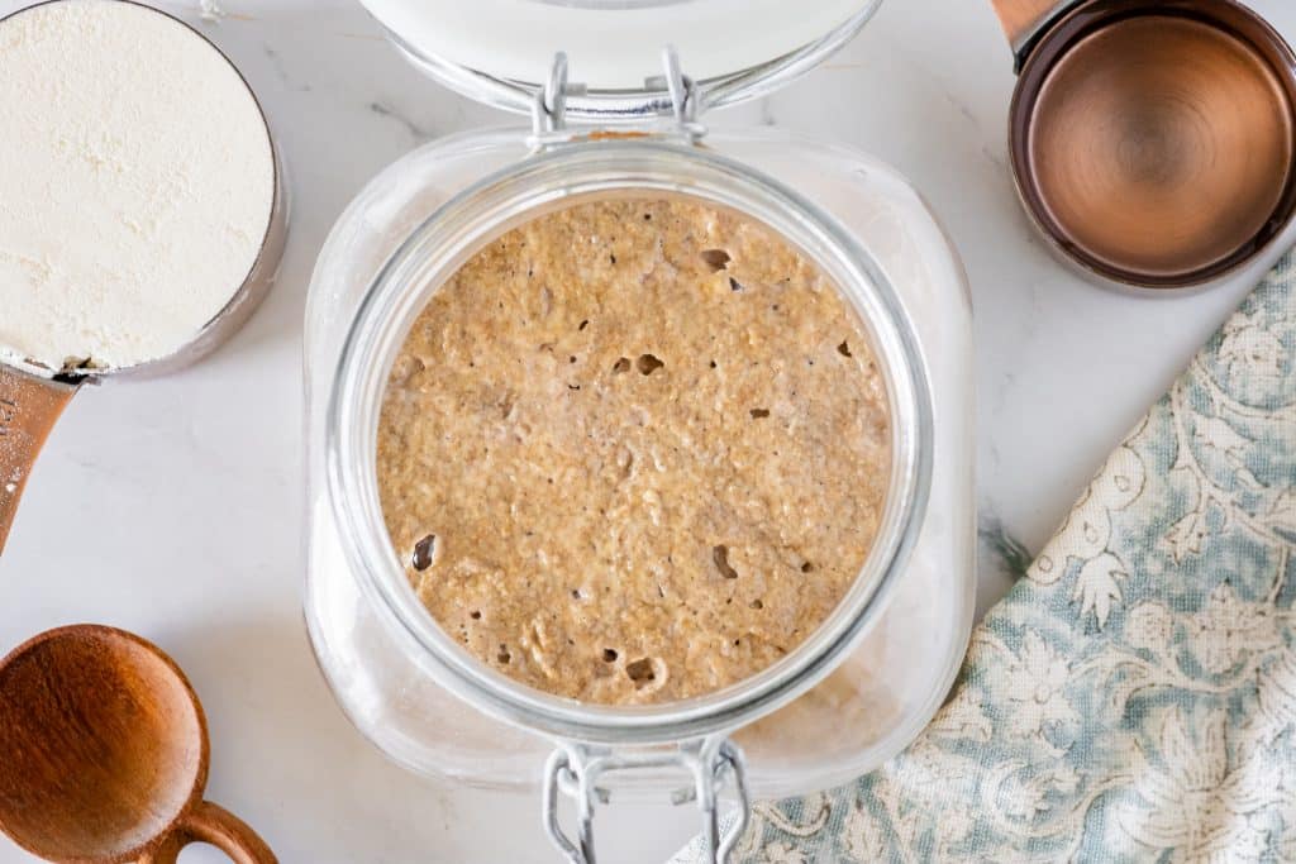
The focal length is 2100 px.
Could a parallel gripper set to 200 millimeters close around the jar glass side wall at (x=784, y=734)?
yes
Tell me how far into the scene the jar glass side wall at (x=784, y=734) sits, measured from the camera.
Close to 36.3 centimeters.
